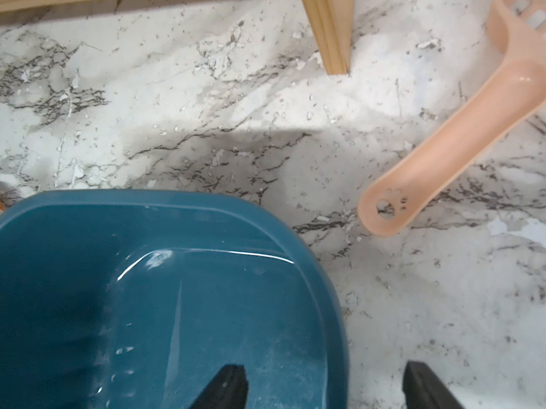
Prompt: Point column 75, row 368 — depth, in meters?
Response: 0.175

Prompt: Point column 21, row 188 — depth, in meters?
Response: 0.244

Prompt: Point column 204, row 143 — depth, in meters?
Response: 0.190

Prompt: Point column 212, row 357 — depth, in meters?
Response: 0.159

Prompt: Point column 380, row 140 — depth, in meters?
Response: 0.148

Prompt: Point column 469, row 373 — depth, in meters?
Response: 0.115

